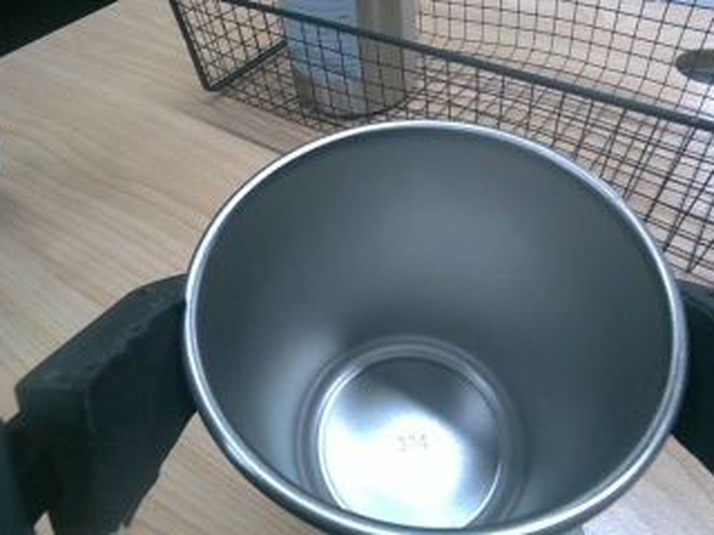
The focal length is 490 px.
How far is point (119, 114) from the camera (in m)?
0.367
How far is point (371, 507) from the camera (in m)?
0.106
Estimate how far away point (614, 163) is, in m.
0.280
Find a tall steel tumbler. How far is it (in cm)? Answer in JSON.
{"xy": [436, 357], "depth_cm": 13.2}
